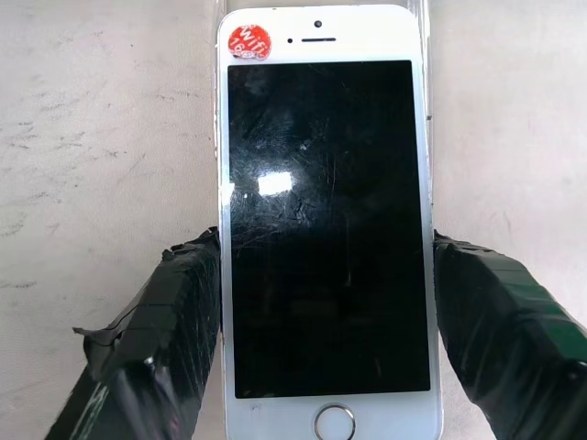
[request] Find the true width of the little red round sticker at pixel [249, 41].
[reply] 1.1 cm
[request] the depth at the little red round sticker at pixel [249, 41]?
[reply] 9.5 cm
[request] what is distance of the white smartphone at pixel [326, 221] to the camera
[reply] 9.2 cm
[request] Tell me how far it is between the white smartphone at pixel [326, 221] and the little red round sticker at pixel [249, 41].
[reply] 5.2 cm
